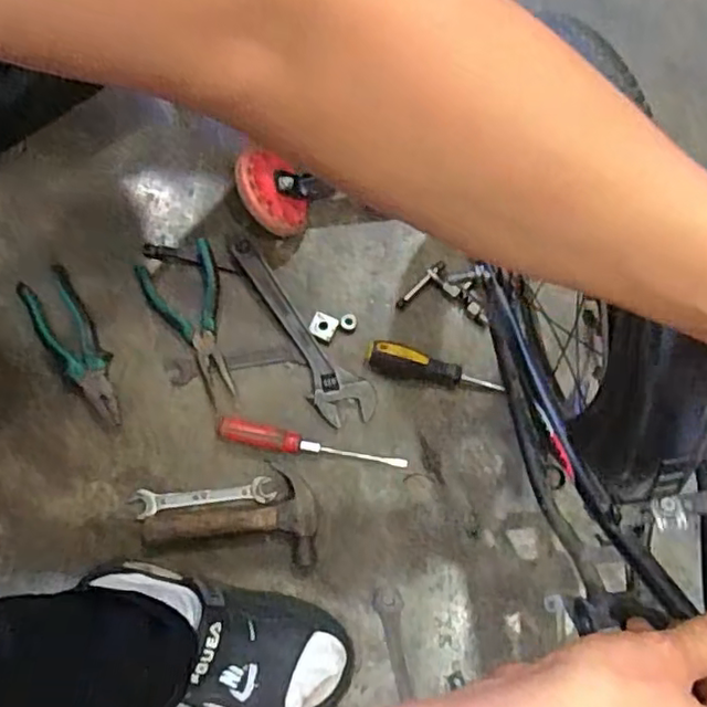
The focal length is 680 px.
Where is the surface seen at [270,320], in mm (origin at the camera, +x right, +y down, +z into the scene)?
(-95, -37, 768)

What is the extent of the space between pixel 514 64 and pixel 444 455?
21.32 inches

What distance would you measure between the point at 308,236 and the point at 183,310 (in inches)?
6.57

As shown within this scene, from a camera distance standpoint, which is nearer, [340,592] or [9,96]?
[9,96]

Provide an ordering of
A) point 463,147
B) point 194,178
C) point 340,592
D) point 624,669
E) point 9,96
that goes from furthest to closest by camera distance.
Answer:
point 194,178, point 340,592, point 9,96, point 624,669, point 463,147

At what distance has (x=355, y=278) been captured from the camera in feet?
2.54

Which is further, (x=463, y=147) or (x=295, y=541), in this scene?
(x=295, y=541)

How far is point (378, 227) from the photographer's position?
2.592ft

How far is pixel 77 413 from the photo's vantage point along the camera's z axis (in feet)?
2.38

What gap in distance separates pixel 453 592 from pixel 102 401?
0.42 metres

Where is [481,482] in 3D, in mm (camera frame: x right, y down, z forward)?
(136, 138, 724)

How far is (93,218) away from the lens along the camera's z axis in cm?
77.1

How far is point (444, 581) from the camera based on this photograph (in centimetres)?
70.1

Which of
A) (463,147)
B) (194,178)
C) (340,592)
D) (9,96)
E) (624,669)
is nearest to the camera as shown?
(463,147)

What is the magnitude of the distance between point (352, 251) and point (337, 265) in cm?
2.5

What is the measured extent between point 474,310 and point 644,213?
507 millimetres

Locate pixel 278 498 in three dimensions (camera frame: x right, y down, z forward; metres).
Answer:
(-0.078, 0.153, 0.711)

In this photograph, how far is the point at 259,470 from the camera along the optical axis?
0.72m

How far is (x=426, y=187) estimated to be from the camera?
0.833ft

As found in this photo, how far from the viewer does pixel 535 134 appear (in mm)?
232

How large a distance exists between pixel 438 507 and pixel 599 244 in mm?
502

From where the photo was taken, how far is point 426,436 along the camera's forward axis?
2.389ft

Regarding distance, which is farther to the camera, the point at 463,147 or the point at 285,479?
the point at 285,479
